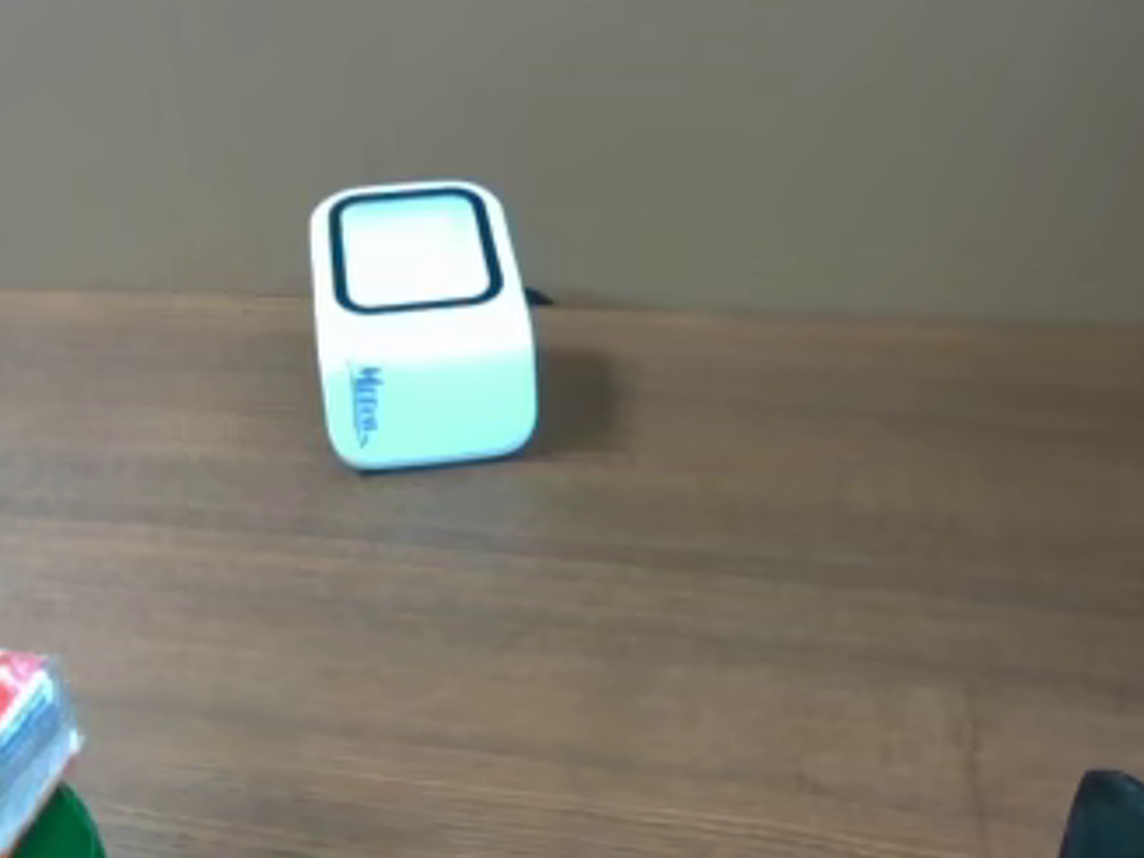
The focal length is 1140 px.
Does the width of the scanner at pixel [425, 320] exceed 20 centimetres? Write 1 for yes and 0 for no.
0
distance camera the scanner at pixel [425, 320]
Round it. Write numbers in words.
forty-seven centimetres
